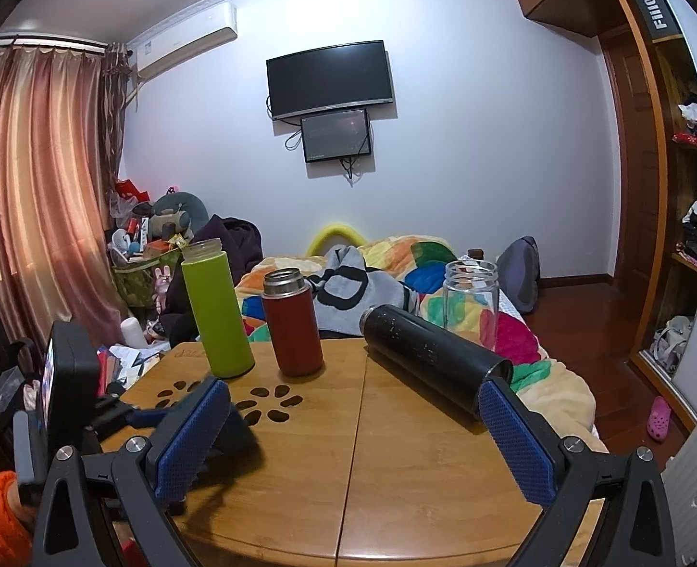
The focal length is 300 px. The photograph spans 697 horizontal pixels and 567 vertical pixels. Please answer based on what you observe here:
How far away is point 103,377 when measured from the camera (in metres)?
0.650

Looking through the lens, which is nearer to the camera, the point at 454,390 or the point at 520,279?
the point at 454,390

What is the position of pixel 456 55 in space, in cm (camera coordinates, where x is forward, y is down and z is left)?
(138.8, -146.1, -67.5)

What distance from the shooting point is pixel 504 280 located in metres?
1.655

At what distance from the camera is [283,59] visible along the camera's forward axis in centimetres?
144.6

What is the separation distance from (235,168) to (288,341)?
1.808m

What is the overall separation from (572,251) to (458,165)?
109.4 cm

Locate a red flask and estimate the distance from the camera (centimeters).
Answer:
[292,330], 34.3 centimeters

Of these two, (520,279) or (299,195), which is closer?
(520,279)

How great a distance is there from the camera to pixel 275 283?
1.095ft

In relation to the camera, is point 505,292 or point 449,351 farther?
point 505,292

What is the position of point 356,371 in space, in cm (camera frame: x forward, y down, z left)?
(35.9, 11.0, -1.0)

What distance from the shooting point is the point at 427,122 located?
159.1cm

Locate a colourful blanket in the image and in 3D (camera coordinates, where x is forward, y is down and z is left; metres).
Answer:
[407, 267], at (0.975, -0.053, -0.195)

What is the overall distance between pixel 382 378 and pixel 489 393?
0.829 feet

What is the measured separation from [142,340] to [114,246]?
3.852 feet

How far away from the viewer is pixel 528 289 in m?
1.555

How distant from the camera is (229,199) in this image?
1.873 m

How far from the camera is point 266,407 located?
1.001 ft

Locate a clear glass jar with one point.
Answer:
[472, 299]

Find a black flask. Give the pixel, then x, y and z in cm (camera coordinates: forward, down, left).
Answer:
(431, 364), at (27.9, 7.9, -8.2)

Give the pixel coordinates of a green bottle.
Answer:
(217, 311)
